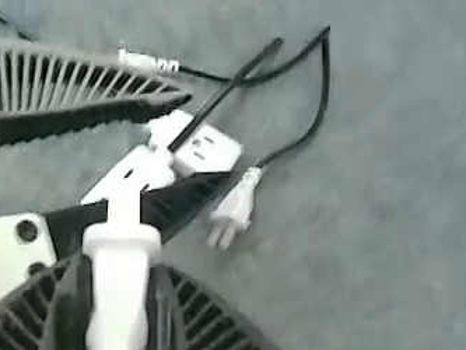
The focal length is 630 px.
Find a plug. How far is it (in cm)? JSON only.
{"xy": [230, 219], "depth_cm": 36.8}
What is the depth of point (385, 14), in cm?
48.8
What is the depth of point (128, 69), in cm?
18.4
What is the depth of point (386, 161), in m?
0.438
